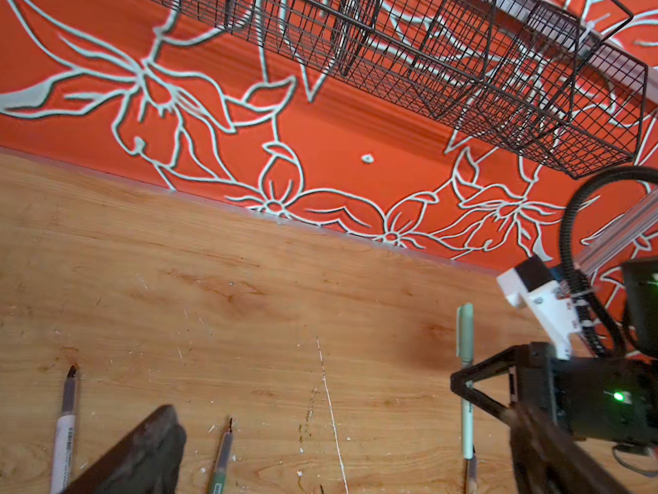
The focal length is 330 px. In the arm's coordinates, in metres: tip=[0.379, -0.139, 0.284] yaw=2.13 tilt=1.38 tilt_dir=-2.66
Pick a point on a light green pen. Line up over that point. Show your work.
Light green pen: pixel (218, 481)
Going straight down, the gripper lands: below the picture
Error right in the picture: about -0.001 m
Error up in the picture: about 0.059 m
Picture right, in the arm's axes = (cos(yaw), sin(yaw)) = (cos(2.13), sin(2.13)) = (-0.531, 0.848)
Picture up, in the arm's axes = (-sin(yaw), cos(yaw)) = (-0.848, -0.531)
Move = error right * picture right + error up * picture up = -0.001 * (-0.531, 0.848) + 0.059 * (-0.848, -0.531) = (-0.050, -0.032) m
New position = tip + move = (0.379, -0.139) + (-0.050, -0.032) = (0.329, -0.171) m
Length of the move = sqrt((-0.050)^2 + (-0.032)^2) = 0.059 m
Lined up to begin with (within 0.02 m)? 0.059 >= 0.02, so no
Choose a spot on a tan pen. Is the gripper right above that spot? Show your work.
Tan pen: pixel (470, 483)
Going straight down, the gripper lands: below the picture
Error right in the picture: about 0.269 m
Error up in the picture: about 0.085 m
Picture right, in the arm's axes = (cos(yaw), sin(yaw)) = (cos(2.13), sin(2.13)) = (-0.531, 0.848)
Picture up, in the arm's axes = (-sin(yaw), cos(yaw)) = (-0.848, -0.531)
Move = error right * picture right + error up * picture up = 0.269 * (-0.531, 0.848) + 0.085 * (-0.848, -0.531) = (-0.215, 0.183) m
New position = tip + move = (0.379, -0.139) + (-0.215, 0.183) = (0.164, 0.044) m
Length of the move = sqrt((-0.215)^2 + 0.183^2) = 0.282 m
Lined up (within 0.02 m)? 0.282 >= 0.02, so no
